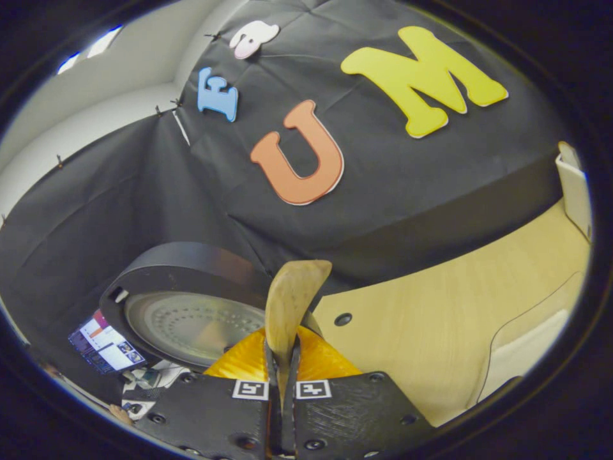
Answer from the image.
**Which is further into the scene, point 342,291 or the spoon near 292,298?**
Point 342,291

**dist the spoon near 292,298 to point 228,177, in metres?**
0.804 metres

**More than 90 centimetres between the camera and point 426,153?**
Nope

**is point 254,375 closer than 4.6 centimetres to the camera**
Nope

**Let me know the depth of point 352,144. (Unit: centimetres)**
47.8 centimetres

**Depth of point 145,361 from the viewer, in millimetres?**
419 millimetres

